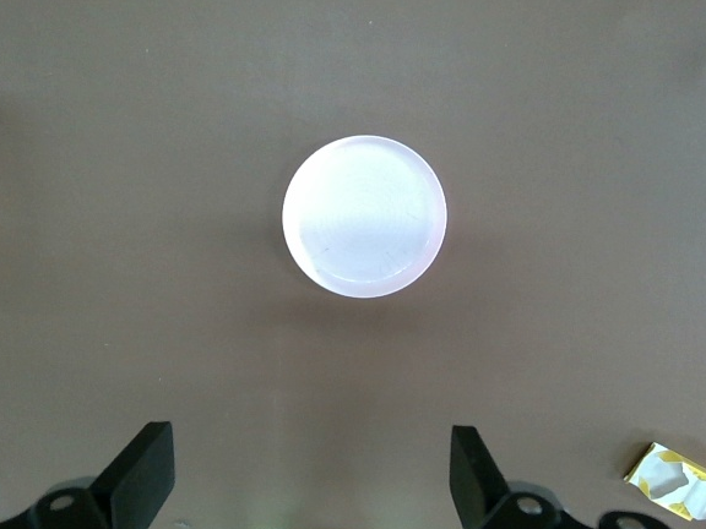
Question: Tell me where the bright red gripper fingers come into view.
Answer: The fingers are black, not red; they enter from the bottom.

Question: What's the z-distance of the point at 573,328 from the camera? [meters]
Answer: 0.592

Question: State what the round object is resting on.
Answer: The round white object is on a plain grey-brown surface.

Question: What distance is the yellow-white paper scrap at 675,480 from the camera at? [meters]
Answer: 0.635

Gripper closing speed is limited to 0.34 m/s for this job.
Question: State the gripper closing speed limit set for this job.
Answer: The gripper closing speed limit is 0.34 m/s.

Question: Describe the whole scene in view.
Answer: A round white object, like a shallow dish or lid, sits on a plain grey-brown surface. Two black gripper fingers reach in from the bottom edge. A small white and yellow item lies near the lower right corner.

